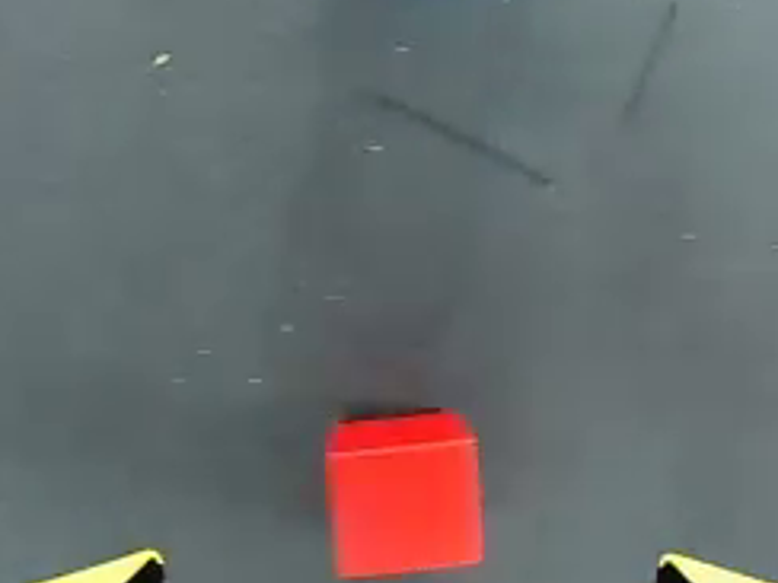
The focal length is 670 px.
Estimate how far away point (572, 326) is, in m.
0.169
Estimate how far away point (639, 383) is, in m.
0.171
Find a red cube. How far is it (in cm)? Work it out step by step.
Position in the image: (400, 473)
Endpoints: (329, 501), (478, 487)
Size in pixels = √((478 − 329)² + (501 − 487)²) = 150 px
True size ≈ 3.2 cm
Depth = focal length × true size ÷ size in pixels = 670 × 3.2 ÷ 150 = 14.3 cm
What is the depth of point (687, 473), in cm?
17.3
